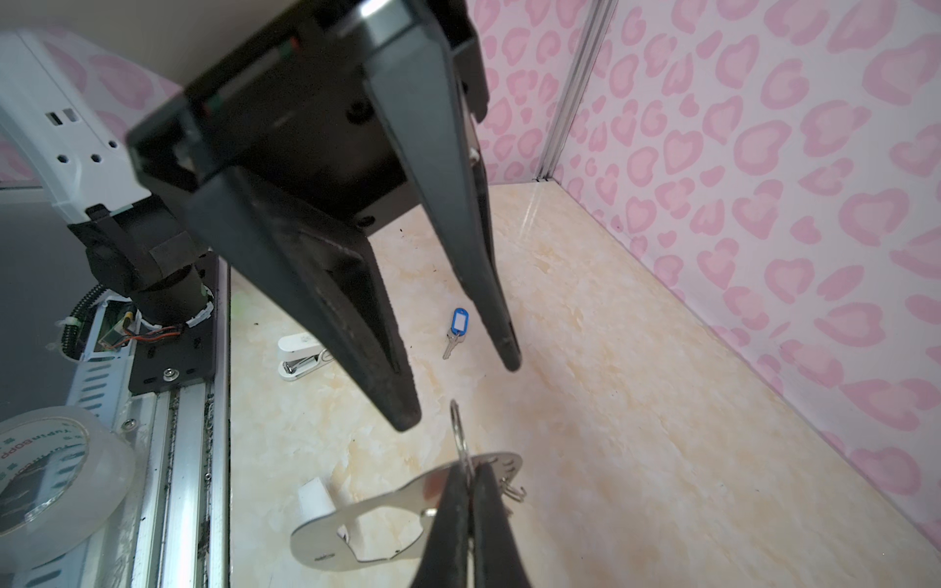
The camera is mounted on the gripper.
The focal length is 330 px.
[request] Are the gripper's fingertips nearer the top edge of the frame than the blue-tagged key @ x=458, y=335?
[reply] no
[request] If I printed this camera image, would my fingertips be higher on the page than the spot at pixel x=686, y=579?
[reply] yes
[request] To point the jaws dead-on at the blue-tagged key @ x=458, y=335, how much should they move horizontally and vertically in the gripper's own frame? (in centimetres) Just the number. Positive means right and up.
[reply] -0.8, -16.8
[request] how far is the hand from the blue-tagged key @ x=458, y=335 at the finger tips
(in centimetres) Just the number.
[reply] 36.7
